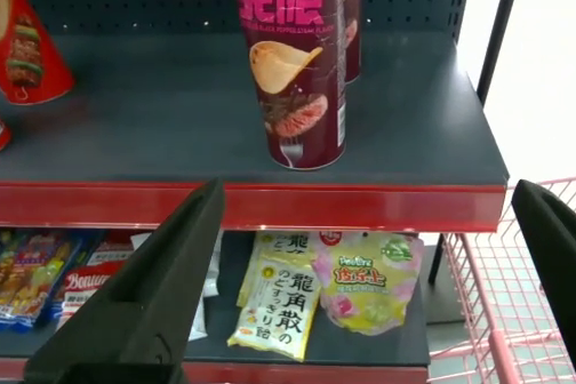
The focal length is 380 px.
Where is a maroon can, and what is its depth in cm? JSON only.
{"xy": [292, 28], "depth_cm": 22.4}
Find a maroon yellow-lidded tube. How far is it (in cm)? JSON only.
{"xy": [21, 61], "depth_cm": 36.9}
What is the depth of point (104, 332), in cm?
7.1
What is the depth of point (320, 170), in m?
0.302
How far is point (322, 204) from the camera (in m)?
0.302
